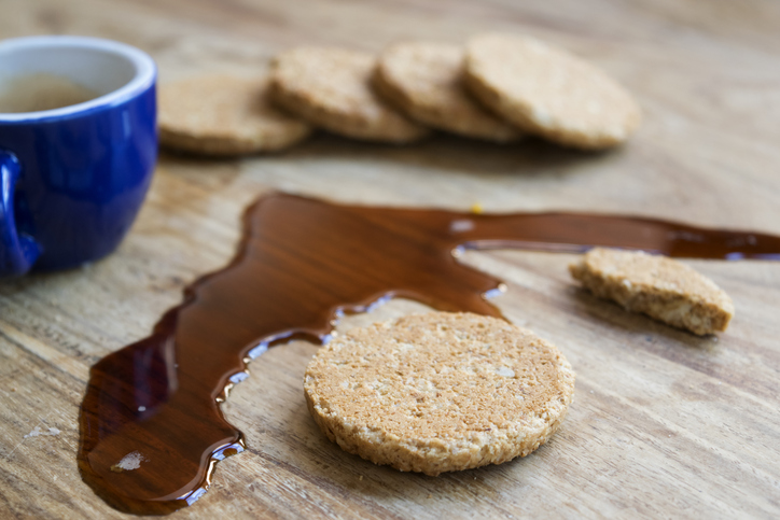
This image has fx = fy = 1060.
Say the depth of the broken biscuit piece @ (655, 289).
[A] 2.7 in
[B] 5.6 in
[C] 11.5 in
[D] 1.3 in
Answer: C
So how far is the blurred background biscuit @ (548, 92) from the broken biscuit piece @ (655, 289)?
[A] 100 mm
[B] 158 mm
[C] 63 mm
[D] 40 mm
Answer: A
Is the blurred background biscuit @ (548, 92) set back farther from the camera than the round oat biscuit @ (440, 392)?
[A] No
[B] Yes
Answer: B
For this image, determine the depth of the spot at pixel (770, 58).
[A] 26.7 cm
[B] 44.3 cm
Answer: B
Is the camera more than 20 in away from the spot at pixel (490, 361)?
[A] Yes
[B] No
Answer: B
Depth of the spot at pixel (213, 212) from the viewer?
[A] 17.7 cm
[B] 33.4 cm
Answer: B
